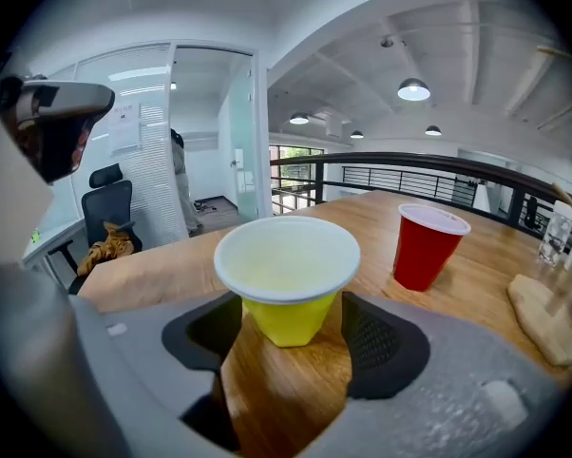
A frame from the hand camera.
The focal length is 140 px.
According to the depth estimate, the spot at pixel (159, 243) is 1.3m from the camera.
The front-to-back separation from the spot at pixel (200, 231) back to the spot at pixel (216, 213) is 0.8m.
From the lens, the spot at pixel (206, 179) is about 3.9m away.
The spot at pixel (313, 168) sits 6.4m from the camera.
